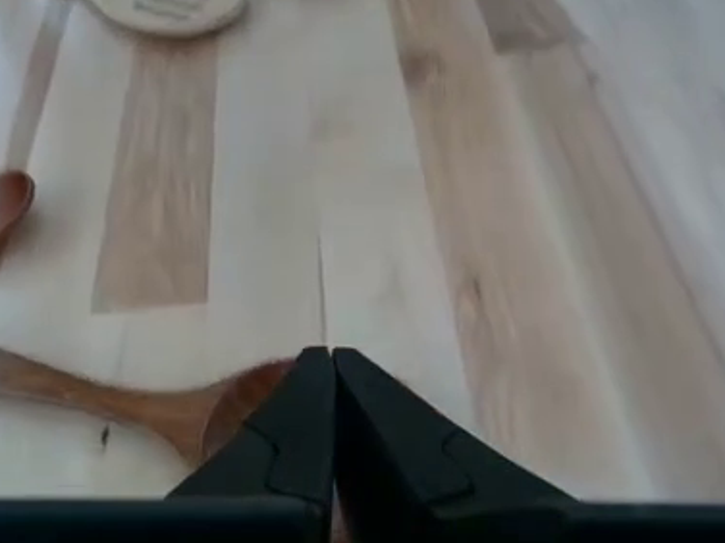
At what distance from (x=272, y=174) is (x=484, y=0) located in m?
0.15

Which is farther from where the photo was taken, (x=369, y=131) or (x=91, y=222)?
(x=369, y=131)

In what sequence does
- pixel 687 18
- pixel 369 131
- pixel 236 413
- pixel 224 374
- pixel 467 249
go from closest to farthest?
pixel 236 413 < pixel 224 374 < pixel 467 249 < pixel 369 131 < pixel 687 18

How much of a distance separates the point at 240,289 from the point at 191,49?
15.3 cm

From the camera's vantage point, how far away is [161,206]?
0.26 metres

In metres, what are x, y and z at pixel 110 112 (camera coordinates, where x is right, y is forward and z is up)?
(-0.122, 0.290, 0.078)

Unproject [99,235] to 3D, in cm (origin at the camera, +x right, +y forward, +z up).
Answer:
(-10.9, 24.8, 1.5)

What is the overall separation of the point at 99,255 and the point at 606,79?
226 mm

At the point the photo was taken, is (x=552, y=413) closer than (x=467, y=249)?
Yes

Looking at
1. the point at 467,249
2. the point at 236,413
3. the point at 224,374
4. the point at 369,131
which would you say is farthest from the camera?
the point at 369,131

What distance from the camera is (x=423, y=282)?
0.23 meters

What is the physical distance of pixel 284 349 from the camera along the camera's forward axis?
216mm

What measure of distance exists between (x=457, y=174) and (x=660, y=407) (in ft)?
0.36

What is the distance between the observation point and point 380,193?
25.3 cm

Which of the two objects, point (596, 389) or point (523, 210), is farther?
point (523, 210)

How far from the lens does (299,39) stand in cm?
31.2

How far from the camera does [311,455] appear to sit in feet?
0.22

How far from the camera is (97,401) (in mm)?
195

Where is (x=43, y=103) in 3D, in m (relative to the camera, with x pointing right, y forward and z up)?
(-0.162, 0.297, 0.086)

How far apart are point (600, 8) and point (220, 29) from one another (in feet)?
0.61

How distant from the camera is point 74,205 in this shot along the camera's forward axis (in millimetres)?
258

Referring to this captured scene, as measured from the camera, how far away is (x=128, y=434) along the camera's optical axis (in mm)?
200

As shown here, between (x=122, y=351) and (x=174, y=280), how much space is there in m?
0.03
